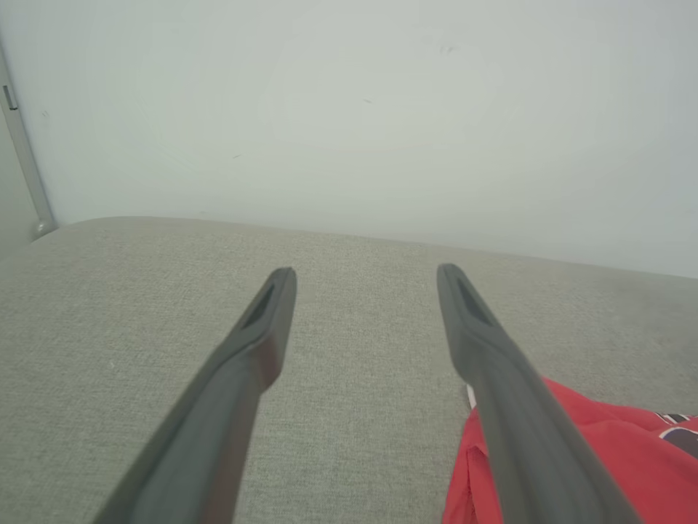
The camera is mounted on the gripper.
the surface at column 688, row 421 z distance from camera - 25 cm
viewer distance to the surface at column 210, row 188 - 67 cm
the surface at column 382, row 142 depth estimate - 60 cm
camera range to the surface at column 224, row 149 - 63 cm
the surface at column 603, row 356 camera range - 32 cm
